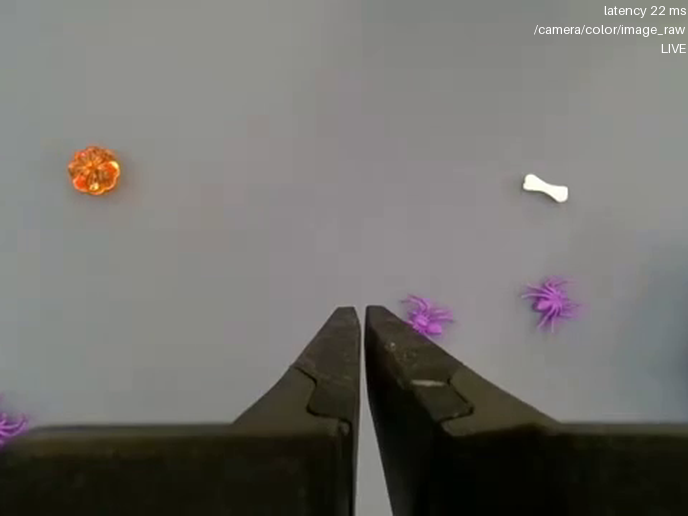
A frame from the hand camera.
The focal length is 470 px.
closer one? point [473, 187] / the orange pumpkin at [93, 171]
the orange pumpkin at [93, 171]

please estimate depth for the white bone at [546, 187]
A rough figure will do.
266 millimeters

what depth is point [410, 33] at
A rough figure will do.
279 millimeters

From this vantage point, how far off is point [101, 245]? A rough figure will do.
220 millimeters

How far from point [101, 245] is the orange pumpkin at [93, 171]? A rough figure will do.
37 millimeters

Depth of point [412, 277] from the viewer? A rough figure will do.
245 millimeters

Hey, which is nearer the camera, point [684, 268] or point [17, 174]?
point [17, 174]

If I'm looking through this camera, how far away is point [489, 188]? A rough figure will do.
265 millimeters

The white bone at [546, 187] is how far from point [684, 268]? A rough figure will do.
93 millimeters

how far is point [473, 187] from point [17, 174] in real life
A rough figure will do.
238 millimeters

